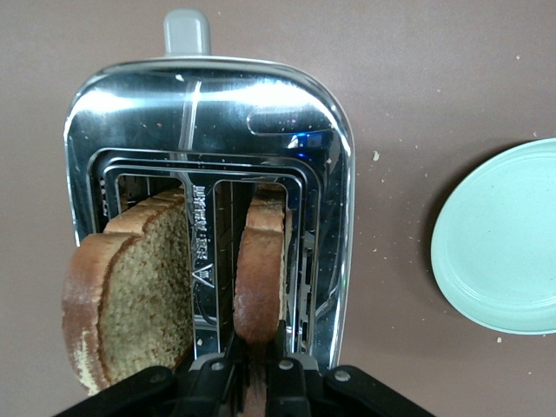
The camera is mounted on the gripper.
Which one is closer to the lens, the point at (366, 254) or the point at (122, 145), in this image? The point at (122, 145) is in front.
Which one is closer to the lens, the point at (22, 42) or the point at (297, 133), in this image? The point at (297, 133) is in front.
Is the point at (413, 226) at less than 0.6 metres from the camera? yes
